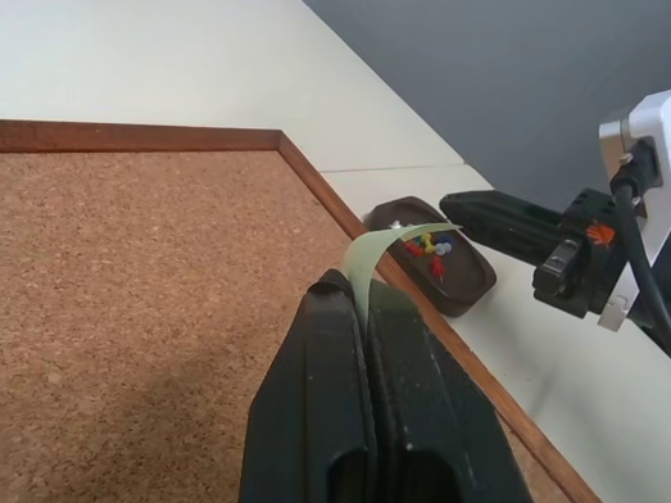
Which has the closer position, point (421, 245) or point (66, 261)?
point (66, 261)

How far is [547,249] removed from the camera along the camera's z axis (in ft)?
0.902

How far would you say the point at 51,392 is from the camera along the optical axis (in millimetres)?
136

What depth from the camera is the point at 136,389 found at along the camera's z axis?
0.496ft

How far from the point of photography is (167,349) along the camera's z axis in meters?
0.167

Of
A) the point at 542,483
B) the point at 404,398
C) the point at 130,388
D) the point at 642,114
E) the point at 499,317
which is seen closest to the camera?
the point at 404,398

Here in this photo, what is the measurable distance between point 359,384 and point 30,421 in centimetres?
10.8

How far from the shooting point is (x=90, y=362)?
148 mm

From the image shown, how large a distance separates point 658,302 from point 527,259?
0.104m

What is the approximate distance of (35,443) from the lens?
12.5 centimetres

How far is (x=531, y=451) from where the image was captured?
0.245m

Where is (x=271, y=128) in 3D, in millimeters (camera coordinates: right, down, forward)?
(-44, -84, 347)

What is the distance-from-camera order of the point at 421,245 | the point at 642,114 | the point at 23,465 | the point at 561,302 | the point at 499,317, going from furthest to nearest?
the point at 499,317 > the point at 421,245 > the point at 561,302 > the point at 642,114 > the point at 23,465

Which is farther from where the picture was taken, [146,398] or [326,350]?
[146,398]

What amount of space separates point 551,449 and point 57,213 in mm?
241

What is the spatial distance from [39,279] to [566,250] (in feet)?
0.733

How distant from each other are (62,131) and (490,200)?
231 mm

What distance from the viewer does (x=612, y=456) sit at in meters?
0.308

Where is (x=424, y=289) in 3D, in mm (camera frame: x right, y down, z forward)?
(53, 23, 306)

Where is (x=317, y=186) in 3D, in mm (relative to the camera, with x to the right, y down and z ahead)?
(-11, -38, 303)

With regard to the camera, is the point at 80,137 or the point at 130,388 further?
the point at 80,137

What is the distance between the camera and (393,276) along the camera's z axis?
0.924 feet
